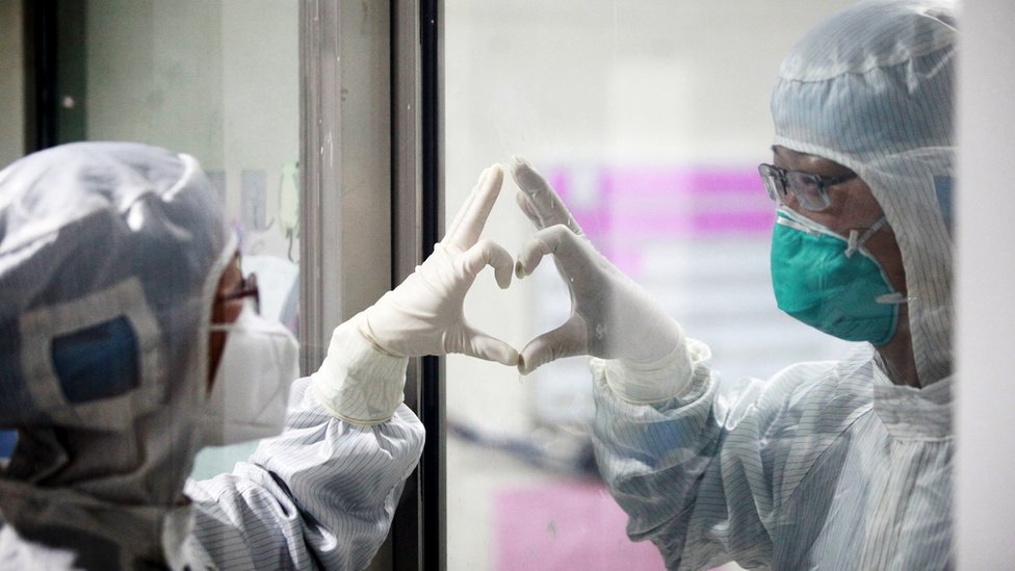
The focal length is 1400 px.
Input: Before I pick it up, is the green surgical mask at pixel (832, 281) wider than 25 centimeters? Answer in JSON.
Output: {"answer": false}
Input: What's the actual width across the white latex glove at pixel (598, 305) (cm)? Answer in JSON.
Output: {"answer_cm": 11.5}
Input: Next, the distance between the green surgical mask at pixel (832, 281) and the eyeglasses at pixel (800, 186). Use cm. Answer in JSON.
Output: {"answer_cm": 7.7}
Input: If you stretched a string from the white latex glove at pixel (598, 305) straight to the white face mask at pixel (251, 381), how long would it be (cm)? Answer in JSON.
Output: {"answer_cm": 29.9}
